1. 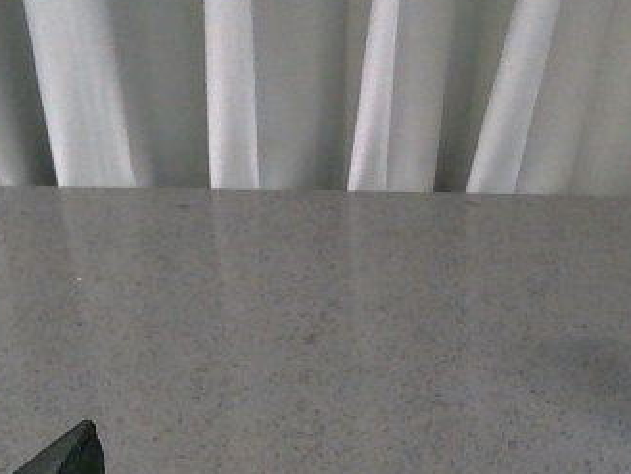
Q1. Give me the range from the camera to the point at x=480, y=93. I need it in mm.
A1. 720 mm

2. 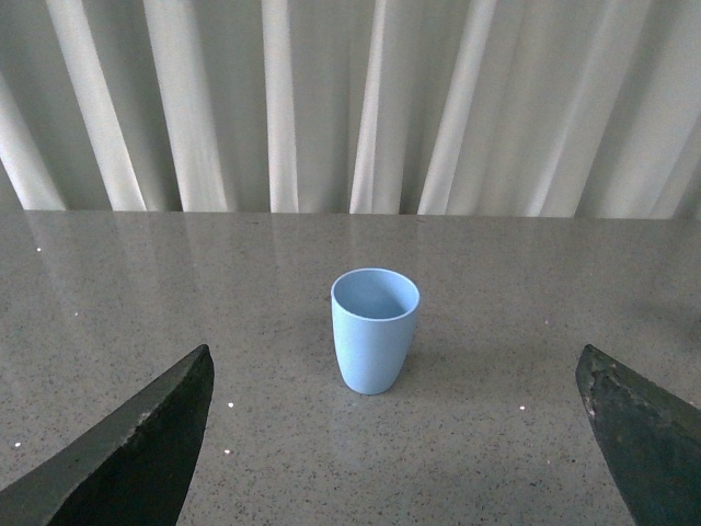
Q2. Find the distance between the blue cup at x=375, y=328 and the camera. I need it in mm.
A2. 356 mm

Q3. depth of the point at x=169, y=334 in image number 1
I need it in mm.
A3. 547 mm

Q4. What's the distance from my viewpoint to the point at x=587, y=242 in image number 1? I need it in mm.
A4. 672 mm

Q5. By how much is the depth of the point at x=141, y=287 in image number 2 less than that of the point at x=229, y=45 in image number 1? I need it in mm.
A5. 128 mm

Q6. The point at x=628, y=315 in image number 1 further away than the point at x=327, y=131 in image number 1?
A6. no

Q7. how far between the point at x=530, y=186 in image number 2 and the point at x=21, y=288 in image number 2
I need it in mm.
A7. 765 mm

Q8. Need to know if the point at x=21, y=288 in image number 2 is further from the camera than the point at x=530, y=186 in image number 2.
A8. no

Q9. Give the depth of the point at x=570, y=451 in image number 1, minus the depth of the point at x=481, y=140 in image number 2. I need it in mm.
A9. -232 mm

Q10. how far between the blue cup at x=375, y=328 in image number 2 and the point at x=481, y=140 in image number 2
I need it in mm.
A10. 442 mm

